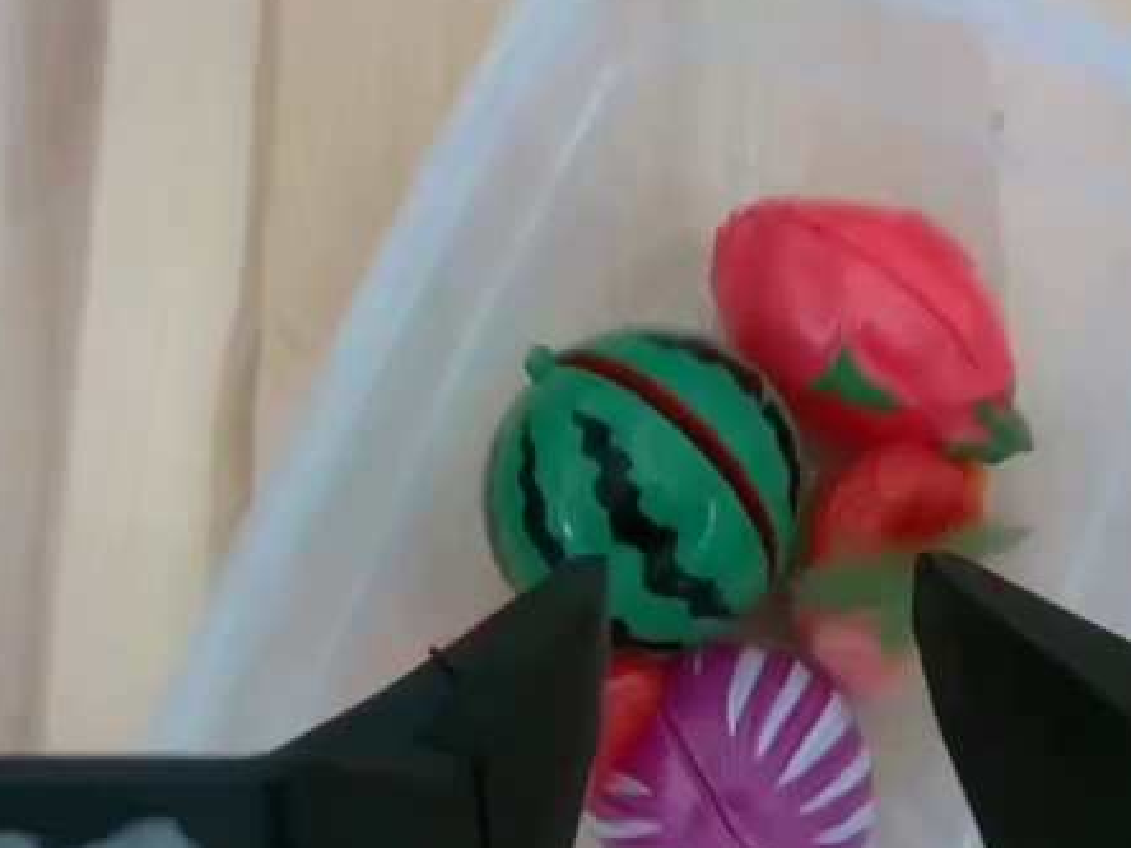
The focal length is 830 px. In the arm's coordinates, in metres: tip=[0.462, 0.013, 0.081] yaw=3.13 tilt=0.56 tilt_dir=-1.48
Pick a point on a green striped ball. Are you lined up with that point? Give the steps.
Green striped ball: at (640, 480)
Going straight down, the gripper lands at: (754, 591)
Gap right in the image ≈ -0.019 m
Gap up in the image ≈ 0.018 m
Image right, in the arm's axes = (cos(yaw), sin(yaw)) = (cos(3.13), sin(3.13)) = (-1.000, 0.012)
Image up, in the arm's axes = (-sin(yaw), cos(yaw)) = (-0.012, -1.000)
Move = gap right × image right + gap up × image up = -0.019 × (-1.000, 0.012) + 0.018 × (-0.012, -1.000) = (0.019, -0.018) m
Goal = tip + move = (0.462, 0.013) + (0.019, -0.018) = (0.481, -0.005) m
Distance to move = √(0.019² + (-0.018)²) = 0.026 m
Lined up (within 0.02 m)? 0.026 ≥ 0.02, so no
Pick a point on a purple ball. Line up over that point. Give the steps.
Purple ball: at (742, 757)
Going straight down, the gripper lands at: (754, 591)
Gap right in the image ≈ -0.003 m
Gap up in the image ≈ -0.029 m
Image right, in the arm's axes = (cos(yaw), sin(yaw)) = (cos(3.13), sin(3.13)) = (-1.000, 0.012)
Image up, in the arm's axes = (-sin(yaw), cos(yaw)) = (-0.012, -1.000)
Move = gap right × image right + gap up × image up = -0.003 × (-1.000, 0.012) + (-0.029) × (-0.012, -1.000) = (0.003, 0.029) m
Goal = tip + move = (0.462, 0.013) + (0.003, 0.029) = (0.465, 0.042) m
Distance to move = √(0.003² + 0.029²) = 0.029 m
Lined up already (within 0.02 m)? 0.029 ≥ 0.02, so no
